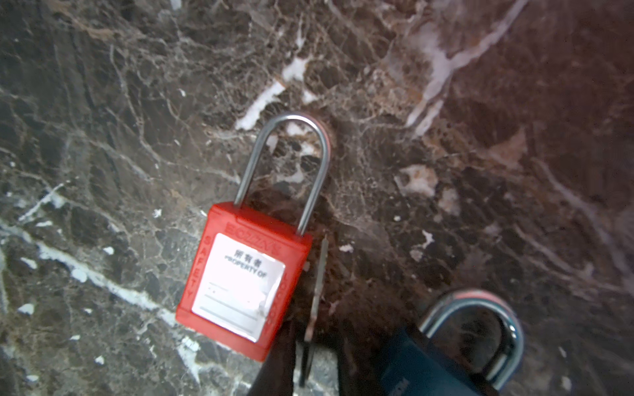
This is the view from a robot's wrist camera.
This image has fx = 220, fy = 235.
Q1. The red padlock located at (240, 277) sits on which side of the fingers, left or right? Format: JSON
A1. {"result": "left"}

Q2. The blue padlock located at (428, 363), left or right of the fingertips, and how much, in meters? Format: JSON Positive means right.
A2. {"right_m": 0.043}

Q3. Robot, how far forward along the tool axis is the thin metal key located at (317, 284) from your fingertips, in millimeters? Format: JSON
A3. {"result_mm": 9}

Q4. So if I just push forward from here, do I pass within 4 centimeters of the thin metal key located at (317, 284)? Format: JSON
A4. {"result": true}

